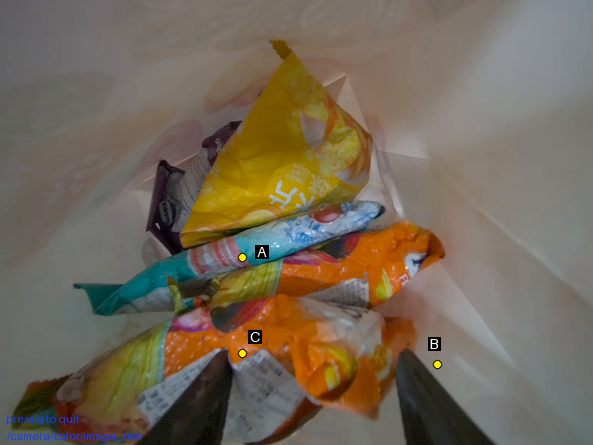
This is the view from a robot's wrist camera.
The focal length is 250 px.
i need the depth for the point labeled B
0.169 m.
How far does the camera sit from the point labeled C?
0.097 m.
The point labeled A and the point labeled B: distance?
0.152 m.
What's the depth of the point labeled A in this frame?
0.156 m.
